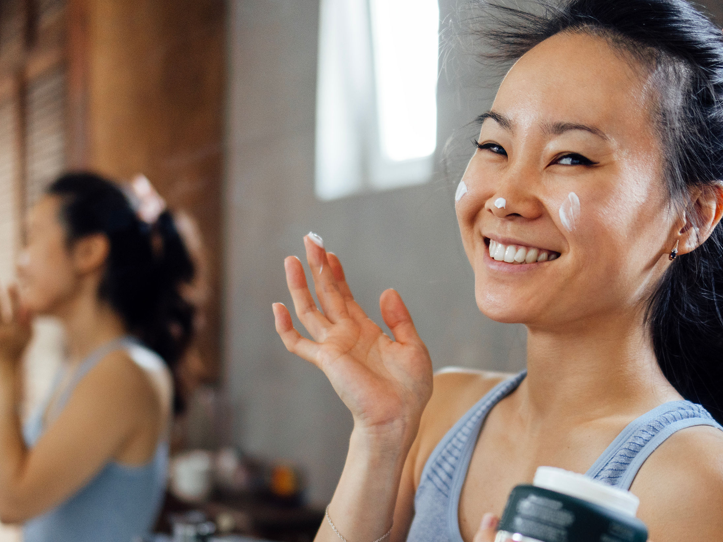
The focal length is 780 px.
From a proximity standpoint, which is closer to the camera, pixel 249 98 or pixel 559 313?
pixel 559 313

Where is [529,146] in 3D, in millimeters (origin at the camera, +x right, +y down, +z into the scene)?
(143, -107, 669)

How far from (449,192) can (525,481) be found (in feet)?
1.26

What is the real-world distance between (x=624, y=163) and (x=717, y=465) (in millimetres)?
249

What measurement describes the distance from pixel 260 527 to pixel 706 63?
94 cm

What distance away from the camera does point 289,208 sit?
1.21 meters

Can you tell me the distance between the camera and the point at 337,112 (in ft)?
3.82

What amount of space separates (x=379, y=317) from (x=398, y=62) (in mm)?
351

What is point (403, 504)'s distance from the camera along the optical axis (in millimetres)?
834

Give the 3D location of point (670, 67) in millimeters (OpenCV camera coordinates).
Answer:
(262, -173, 663)

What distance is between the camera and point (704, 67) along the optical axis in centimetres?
67

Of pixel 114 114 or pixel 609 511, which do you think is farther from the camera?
pixel 114 114

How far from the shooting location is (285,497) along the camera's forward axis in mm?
1196

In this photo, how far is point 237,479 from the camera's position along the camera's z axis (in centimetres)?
128

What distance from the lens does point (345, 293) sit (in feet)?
2.58

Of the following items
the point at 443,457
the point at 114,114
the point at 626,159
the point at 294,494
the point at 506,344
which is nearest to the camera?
the point at 626,159

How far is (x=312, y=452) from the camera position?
116 cm

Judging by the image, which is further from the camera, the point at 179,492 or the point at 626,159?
the point at 179,492

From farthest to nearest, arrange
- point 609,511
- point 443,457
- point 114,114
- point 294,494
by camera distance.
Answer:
point 114,114 > point 294,494 > point 443,457 > point 609,511

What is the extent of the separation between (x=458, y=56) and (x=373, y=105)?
198 mm

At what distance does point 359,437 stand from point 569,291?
0.23 meters

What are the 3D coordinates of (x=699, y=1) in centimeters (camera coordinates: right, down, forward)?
(32, -26, 75)

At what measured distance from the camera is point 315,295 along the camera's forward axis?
117 centimetres
